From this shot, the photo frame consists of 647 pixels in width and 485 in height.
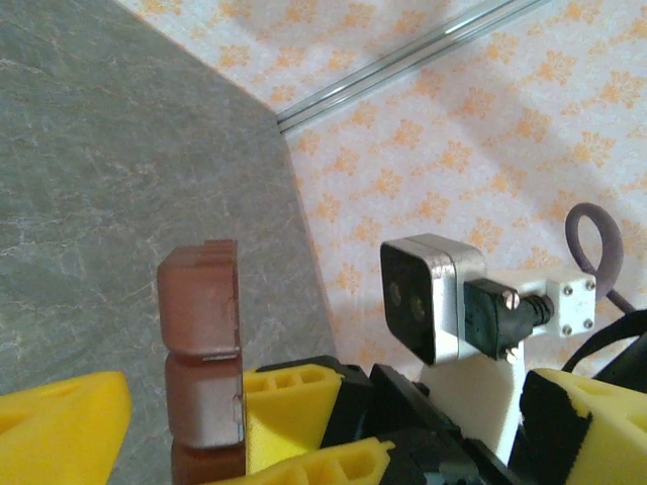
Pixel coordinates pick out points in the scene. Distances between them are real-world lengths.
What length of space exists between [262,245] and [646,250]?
542mm

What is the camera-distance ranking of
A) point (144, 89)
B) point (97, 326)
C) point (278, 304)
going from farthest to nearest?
1. point (278, 304)
2. point (144, 89)
3. point (97, 326)

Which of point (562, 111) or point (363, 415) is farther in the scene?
point (562, 111)

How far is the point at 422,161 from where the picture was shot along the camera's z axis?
0.70 metres

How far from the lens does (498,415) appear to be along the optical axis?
138 millimetres

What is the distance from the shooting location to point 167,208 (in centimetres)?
42.6

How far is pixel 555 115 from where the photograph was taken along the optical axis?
2.012ft

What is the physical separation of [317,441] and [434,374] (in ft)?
0.19

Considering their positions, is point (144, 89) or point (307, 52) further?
point (307, 52)

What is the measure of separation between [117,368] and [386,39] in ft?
2.07

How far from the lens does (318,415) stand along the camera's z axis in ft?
0.54

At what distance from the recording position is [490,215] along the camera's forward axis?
0.64m

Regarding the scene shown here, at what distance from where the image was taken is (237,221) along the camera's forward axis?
53.7 cm

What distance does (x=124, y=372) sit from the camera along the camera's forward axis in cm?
32.2

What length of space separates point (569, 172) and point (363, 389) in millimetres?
590

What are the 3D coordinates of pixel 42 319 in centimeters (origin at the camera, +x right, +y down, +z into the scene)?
(-19.6, 5.4, 28.0)

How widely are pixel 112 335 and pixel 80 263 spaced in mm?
65

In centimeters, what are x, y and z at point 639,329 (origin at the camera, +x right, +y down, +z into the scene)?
(13.8, 3.7, 17.0)

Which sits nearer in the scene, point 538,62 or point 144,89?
point 144,89

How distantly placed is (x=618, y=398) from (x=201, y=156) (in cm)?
50.7

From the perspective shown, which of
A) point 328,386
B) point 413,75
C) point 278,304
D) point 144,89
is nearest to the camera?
point 328,386

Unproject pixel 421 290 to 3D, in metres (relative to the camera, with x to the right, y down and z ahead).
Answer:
(0.036, 0.016, 0.139)

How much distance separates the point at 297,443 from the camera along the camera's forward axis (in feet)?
0.54
